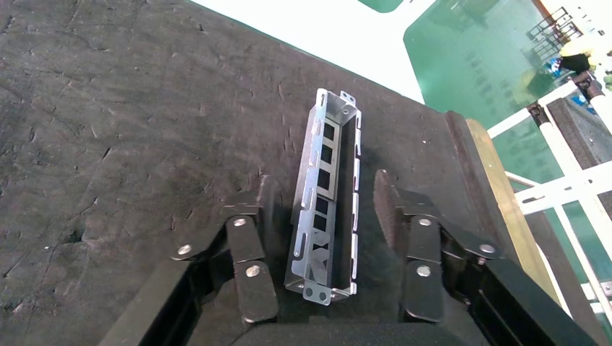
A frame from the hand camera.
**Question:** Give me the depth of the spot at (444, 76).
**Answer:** 2647 millimetres.

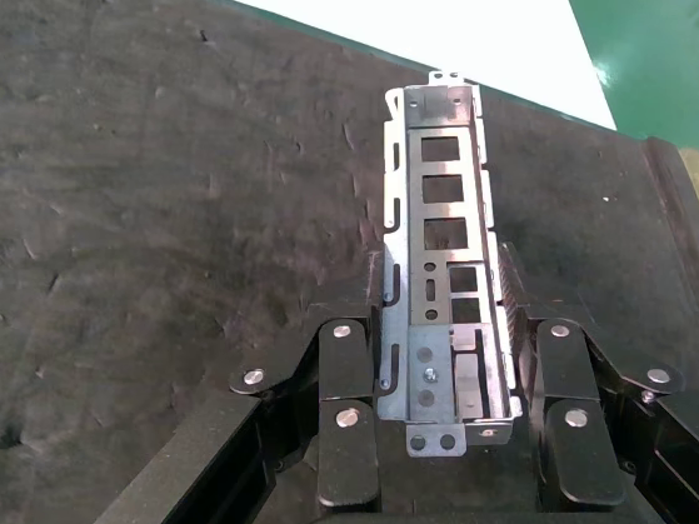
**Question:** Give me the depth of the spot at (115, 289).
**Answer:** 149 millimetres.

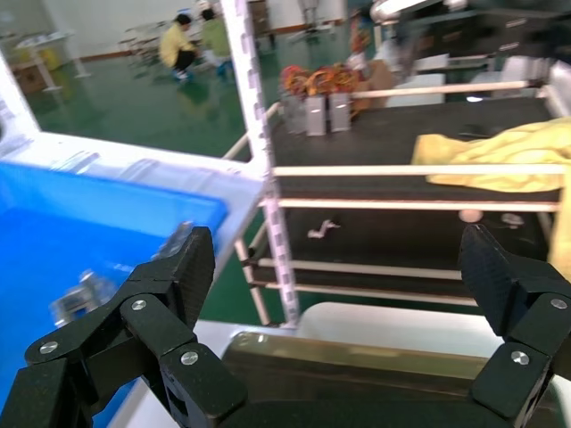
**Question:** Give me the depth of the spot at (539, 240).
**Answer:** 1282 millimetres.

